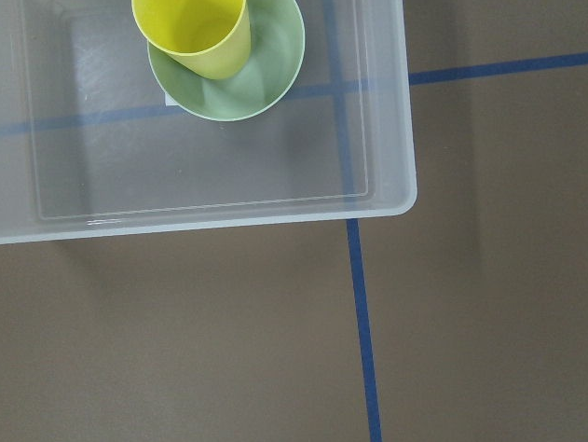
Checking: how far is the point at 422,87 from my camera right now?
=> I'd say 14.4 inches.
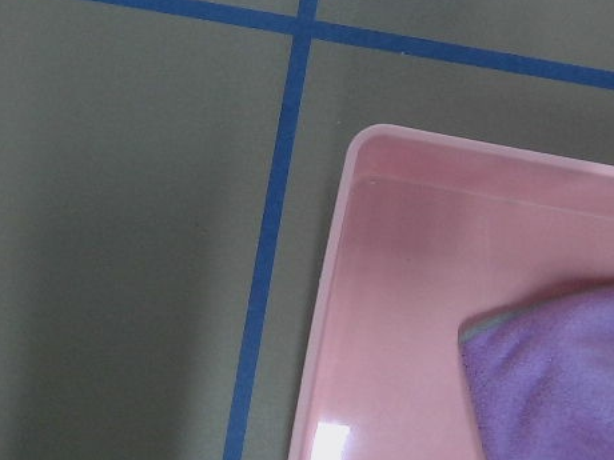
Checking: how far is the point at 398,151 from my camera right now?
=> I'd say 10.8 inches.
